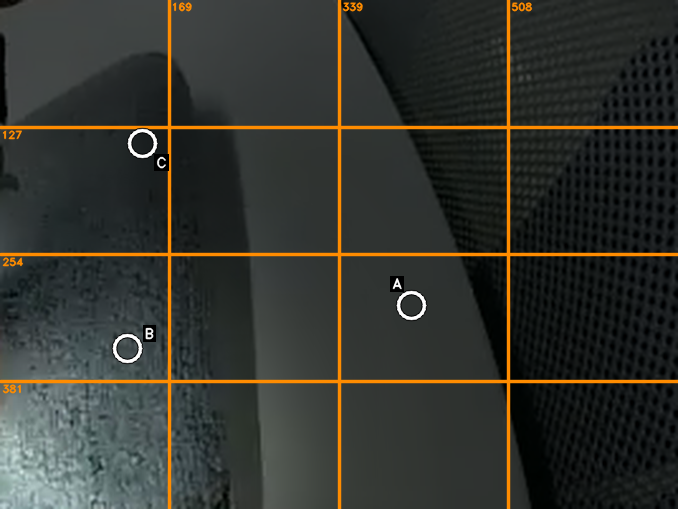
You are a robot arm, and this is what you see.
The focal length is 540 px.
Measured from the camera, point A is 5.9 inches away.
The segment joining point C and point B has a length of 2.9 inches.
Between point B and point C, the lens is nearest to point B.
